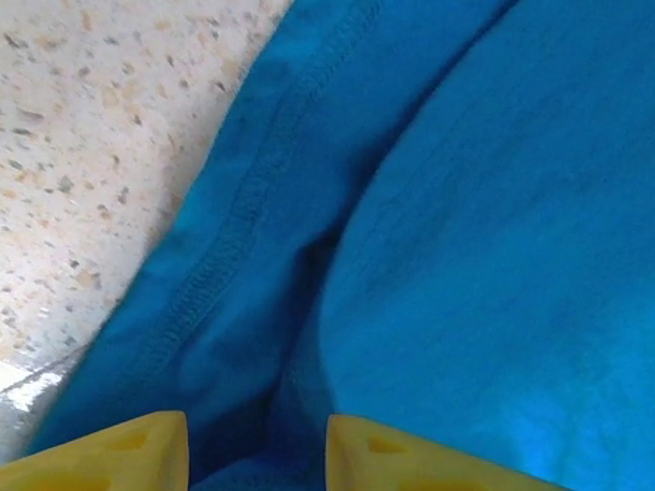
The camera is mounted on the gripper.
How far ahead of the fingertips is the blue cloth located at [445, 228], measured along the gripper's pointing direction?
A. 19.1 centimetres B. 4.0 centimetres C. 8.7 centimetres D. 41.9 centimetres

C

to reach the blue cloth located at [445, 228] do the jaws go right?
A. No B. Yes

B

